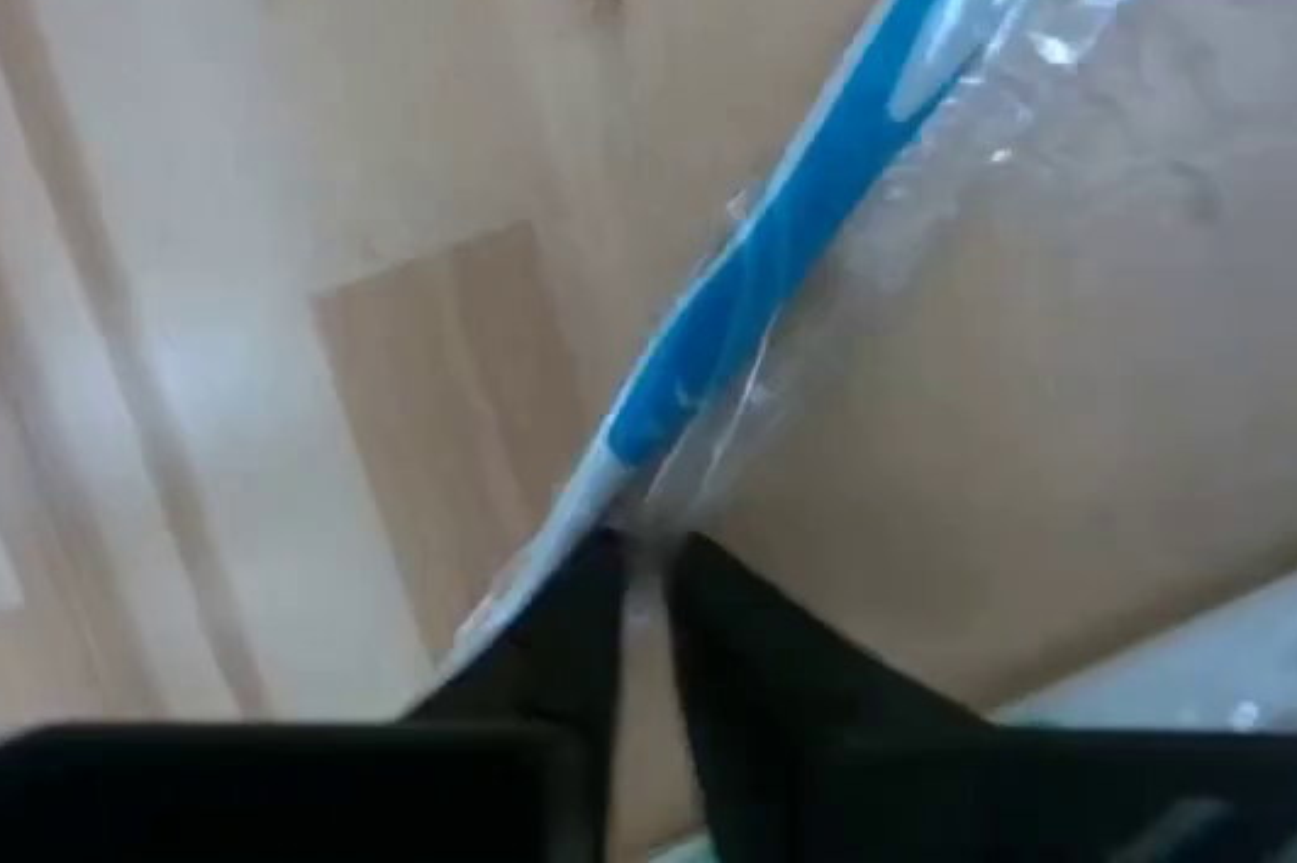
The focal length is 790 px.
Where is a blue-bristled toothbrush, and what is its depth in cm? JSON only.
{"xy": [930, 25], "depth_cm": 7.5}
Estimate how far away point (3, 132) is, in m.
0.12
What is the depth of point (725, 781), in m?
0.08
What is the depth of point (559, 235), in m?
0.10
